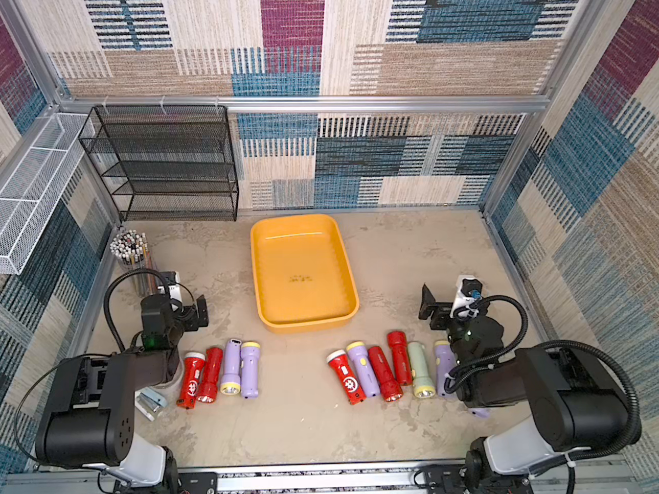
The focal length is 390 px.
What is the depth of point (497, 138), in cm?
107.4
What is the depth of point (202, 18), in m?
0.813
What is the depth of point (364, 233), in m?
1.180
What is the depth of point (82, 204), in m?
1.076
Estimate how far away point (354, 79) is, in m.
0.934
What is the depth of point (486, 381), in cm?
66.7
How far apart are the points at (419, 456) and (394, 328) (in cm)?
29.1
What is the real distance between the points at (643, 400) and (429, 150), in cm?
73.1
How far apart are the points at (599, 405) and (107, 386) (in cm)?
59.1
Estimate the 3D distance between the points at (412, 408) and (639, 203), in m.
0.593
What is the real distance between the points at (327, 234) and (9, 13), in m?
0.869
